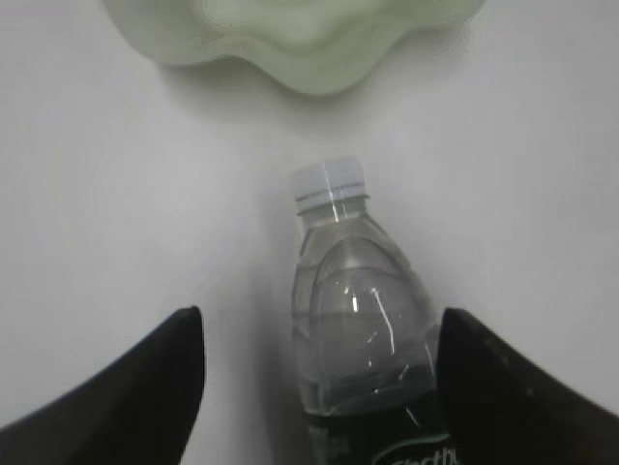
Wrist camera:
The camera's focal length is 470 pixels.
> Determine the distance from the bottle seen at (358, 311) to point (600, 310). [mm] Format: JSON
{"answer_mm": 134}
> Length of the straight line joining point (169, 297) and point (175, 141) in mm? Format: JSON
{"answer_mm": 74}
> If I'm looking through this camera, how far away is point (496, 64) in mm? Format: JSON
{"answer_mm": 247}
